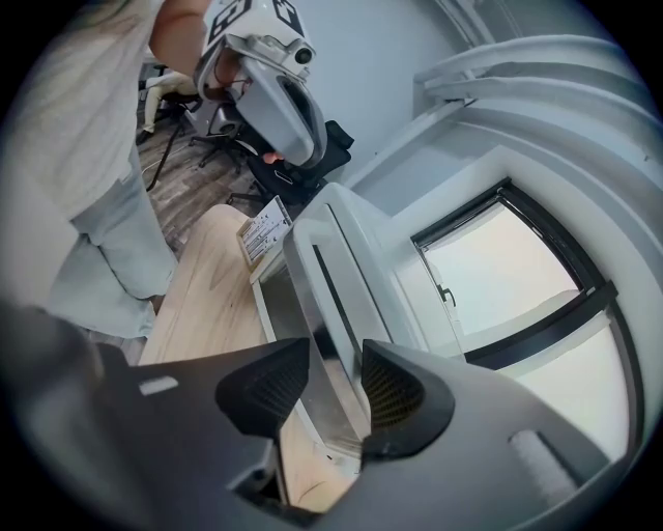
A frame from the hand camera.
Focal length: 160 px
Find the depth of the spot at pixel (233, 327). Round it. Don't use digits. -> ten inches
In this picture, how far from the camera is the spot at pixel (431, 245)? Round it. Don't use digits. -> forty inches
which one is more distant the spot at pixel (206, 239) or the spot at pixel (237, 191) -> the spot at pixel (237, 191)
What's the z-distance of the spot at pixel (473, 261) from the camera? Round it. Don't use digits. -> twenty-nine inches
Is it more than 20 inches from the camera to the spot at pixel (226, 282)? (yes/no) -> no
